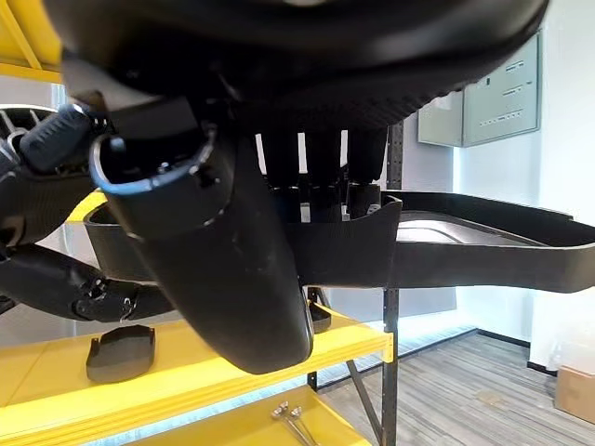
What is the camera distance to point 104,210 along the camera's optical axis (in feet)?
0.427

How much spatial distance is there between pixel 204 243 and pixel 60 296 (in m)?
0.188

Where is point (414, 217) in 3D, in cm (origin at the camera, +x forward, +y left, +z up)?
(21.1, -8.9, 1.0)

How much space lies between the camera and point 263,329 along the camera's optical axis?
2.99 inches

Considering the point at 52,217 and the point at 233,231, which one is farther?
the point at 52,217

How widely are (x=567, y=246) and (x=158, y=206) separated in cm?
21.1

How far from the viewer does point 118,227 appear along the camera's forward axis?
0.326 ft

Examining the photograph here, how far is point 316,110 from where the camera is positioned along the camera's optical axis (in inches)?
2.36

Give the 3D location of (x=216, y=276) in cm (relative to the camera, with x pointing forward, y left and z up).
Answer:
(6.4, 1.8, -1.0)

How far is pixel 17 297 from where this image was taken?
0.585 ft

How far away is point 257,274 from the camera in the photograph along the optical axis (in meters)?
0.066

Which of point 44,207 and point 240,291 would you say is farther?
point 44,207

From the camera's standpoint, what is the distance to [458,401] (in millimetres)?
1454

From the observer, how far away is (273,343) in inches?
3.15

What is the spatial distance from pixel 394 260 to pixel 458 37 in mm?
67

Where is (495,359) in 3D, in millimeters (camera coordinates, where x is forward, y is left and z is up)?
(1795, -1284, -828)

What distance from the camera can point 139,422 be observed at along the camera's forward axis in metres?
0.455

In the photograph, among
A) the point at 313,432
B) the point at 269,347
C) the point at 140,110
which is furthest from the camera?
the point at 313,432

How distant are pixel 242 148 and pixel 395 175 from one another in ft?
2.609

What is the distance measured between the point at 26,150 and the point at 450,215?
0.912ft

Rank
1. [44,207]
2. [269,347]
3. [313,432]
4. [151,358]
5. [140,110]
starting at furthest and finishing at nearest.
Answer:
[313,432] > [151,358] > [44,207] > [269,347] > [140,110]

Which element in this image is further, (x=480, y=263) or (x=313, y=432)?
(x=313, y=432)

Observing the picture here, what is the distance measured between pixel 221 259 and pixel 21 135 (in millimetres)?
181
